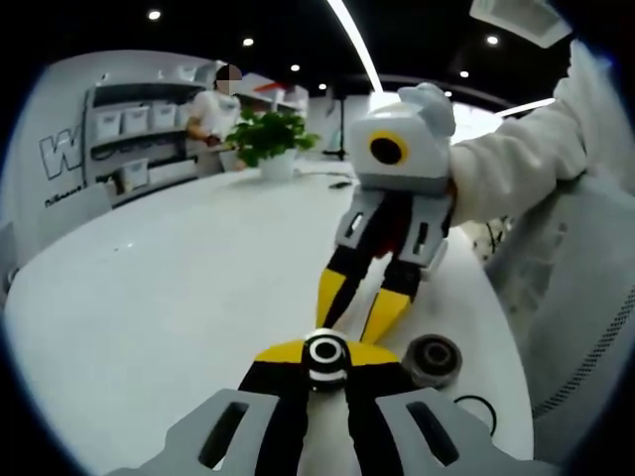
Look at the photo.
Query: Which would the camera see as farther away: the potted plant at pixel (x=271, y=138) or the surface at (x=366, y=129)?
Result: potted plant at pixel (x=271, y=138)
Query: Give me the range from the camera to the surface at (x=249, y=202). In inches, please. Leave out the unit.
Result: 19.7
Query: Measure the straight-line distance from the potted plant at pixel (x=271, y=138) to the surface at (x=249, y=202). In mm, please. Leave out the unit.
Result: 321
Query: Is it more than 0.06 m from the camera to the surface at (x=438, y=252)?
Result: yes
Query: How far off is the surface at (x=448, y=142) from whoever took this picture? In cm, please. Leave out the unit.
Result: 12.8
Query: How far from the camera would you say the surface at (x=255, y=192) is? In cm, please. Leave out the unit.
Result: 60.0
